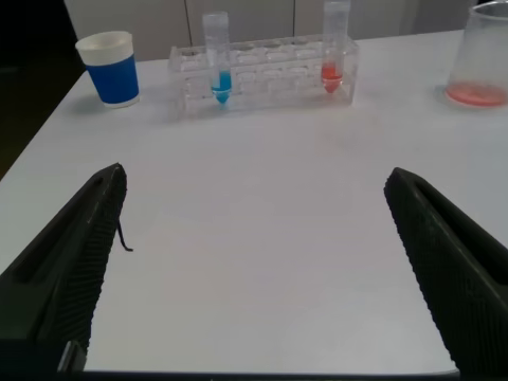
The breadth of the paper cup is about 2.4 in.
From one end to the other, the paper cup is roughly 4.1 in.
